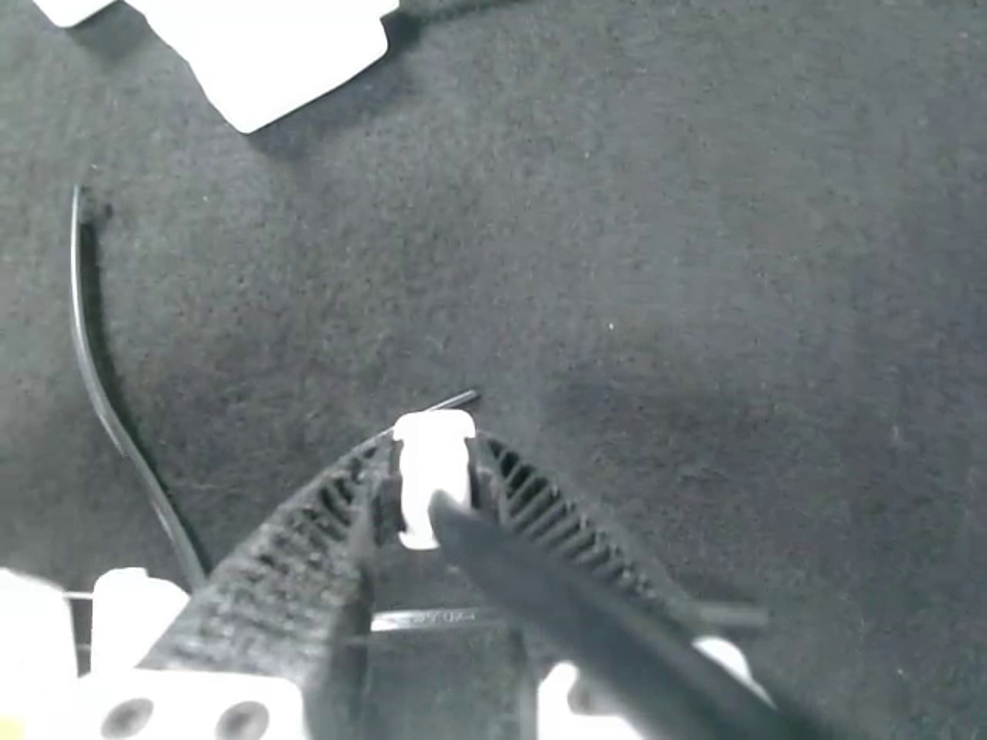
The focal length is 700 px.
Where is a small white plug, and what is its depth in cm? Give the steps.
Pixel: (434, 470)
Endpoints: (401, 479), (469, 479)
Size in the image = 469 - 401 = 68 px
Actual size ~ 1.2 cm
Distance = focal length * actual size / size in the image = 700 * 1.2 / 68 = 12.4 cm
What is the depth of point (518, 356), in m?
0.184
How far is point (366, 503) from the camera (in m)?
0.109
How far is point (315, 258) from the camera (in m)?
0.191
